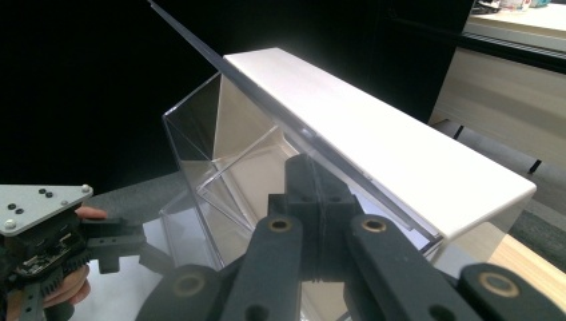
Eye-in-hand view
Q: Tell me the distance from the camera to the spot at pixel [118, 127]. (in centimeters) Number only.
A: 115.8
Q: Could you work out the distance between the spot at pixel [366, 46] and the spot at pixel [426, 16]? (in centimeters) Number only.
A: 25.1
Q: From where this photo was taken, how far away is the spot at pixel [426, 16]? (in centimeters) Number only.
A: 109.6
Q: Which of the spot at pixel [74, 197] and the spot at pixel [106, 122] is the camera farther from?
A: spot at pixel [106, 122]
